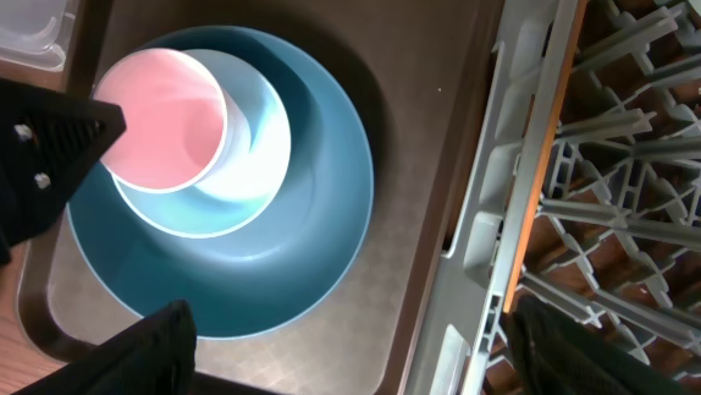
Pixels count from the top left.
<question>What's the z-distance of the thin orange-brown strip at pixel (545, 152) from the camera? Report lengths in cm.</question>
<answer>20.1 cm.</answer>
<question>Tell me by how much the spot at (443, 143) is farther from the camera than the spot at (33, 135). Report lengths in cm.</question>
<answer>13.8 cm.</answer>
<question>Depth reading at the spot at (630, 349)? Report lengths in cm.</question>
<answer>28.2 cm.</answer>
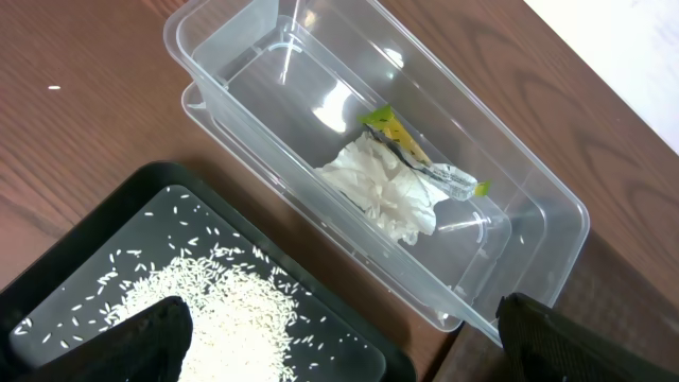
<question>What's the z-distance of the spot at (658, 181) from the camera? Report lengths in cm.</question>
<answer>45.1 cm.</answer>
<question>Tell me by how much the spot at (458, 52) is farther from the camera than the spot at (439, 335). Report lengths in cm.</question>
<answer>7.5 cm.</answer>
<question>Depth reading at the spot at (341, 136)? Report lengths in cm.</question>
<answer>33.7 cm.</answer>
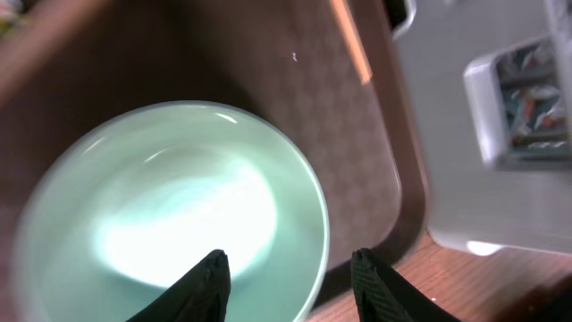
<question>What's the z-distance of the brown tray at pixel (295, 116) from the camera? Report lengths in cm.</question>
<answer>18.7 cm.</answer>
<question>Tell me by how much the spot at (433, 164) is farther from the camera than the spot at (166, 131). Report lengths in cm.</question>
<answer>6.4 cm.</answer>
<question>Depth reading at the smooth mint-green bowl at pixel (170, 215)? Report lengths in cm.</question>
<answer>15.0 cm.</answer>
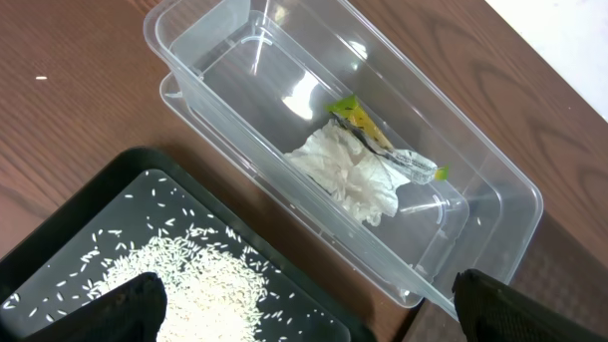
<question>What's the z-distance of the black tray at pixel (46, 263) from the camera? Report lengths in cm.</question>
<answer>25.5 cm.</answer>
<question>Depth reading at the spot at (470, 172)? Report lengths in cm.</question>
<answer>30.2 cm.</answer>
